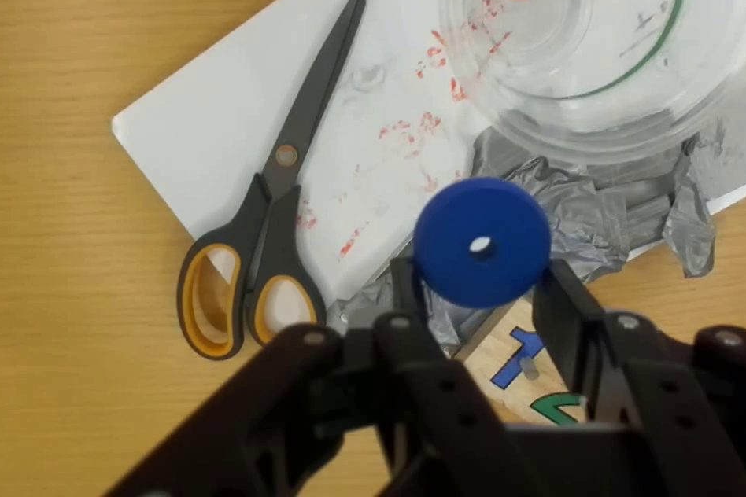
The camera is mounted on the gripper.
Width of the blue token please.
That'd be about 3.7 cm.
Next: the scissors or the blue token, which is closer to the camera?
The blue token sits closer.
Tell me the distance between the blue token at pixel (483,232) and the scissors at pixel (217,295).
Estimated: 19.5 cm.
